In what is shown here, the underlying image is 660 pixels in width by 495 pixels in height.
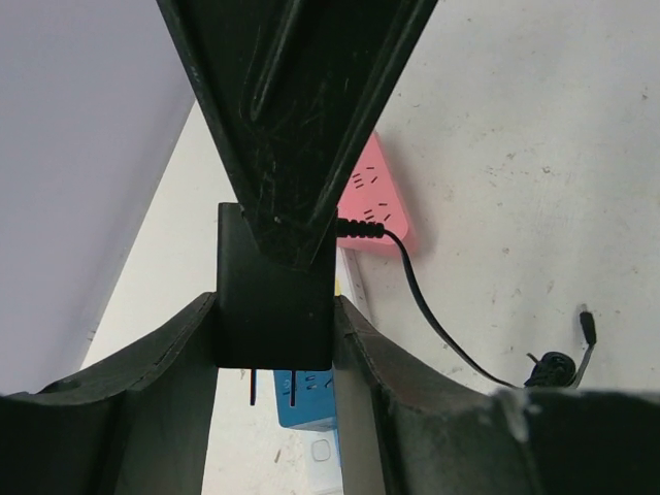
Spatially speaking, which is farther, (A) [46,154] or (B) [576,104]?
(A) [46,154]

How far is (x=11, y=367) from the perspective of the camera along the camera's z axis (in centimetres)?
56.2

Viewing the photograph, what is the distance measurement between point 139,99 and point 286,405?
547 mm

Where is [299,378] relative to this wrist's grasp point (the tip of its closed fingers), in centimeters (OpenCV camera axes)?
(-0.5, 7.8, 17.9)

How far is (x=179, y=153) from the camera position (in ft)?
2.201

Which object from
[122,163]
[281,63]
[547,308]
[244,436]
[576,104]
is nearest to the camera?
[281,63]

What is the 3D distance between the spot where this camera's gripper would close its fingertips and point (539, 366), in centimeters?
26.3

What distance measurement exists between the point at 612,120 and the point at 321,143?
0.377 metres

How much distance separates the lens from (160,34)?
67.6 cm

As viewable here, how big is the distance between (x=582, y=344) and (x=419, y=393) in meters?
0.312

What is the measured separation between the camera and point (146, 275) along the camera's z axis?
1.972 ft

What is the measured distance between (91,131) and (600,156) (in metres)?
0.610

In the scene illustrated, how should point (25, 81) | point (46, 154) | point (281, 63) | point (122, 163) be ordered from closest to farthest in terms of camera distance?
point (281, 63) < point (25, 81) < point (46, 154) < point (122, 163)

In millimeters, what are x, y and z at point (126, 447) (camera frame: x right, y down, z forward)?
(-28, 27, 58)

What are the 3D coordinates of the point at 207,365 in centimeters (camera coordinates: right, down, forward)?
(-3.2, 3.1, 11.4)

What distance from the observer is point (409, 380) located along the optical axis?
0.080m

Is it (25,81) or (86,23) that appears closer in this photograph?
(25,81)

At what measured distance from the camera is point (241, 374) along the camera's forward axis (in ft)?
1.519

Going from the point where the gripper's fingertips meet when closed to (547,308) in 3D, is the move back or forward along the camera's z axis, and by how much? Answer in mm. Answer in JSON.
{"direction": "forward", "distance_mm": 204}

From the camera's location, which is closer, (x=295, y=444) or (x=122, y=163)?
(x=295, y=444)

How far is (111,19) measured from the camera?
1.995 feet

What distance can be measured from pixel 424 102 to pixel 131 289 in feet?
1.480

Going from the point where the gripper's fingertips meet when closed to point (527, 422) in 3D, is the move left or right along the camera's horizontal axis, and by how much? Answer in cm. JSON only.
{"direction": "right", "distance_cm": 3.2}

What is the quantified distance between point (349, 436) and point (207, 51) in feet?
0.279

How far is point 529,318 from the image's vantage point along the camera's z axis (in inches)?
14.02

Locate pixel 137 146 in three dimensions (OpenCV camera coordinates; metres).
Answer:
(-0.300, -0.157, 0.672)

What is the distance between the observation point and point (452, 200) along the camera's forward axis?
42.5 cm
